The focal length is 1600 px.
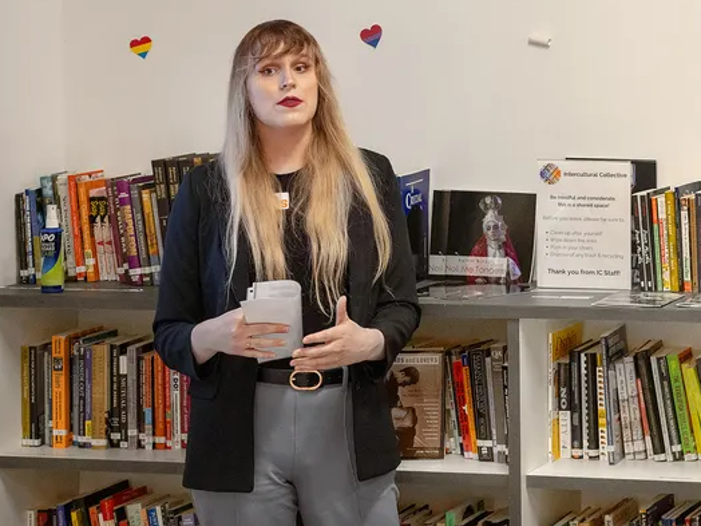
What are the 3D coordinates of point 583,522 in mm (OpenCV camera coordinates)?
(561, 623, 3824)

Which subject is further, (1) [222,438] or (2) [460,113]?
(2) [460,113]

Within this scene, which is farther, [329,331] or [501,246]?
[501,246]

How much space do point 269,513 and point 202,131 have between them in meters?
1.29

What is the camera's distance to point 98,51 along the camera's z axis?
175 inches

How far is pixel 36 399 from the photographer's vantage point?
13.7 feet

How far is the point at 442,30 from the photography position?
13.5ft

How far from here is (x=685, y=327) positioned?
398 cm

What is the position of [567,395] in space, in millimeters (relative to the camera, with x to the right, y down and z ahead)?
(524, 320, 3848)

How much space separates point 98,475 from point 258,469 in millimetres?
1175

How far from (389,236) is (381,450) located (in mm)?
473

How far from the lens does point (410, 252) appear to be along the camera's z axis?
3598mm

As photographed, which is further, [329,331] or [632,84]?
[632,84]

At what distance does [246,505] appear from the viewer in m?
3.43

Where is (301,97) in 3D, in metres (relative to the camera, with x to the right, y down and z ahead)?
(-0.10, -0.35, 3.40)

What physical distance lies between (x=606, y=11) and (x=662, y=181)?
44 cm

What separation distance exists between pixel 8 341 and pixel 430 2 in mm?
1404

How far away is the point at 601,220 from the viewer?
3.86 meters

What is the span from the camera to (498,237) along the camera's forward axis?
13.1 feet

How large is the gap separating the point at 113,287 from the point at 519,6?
4.16 ft

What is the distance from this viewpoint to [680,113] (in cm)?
396
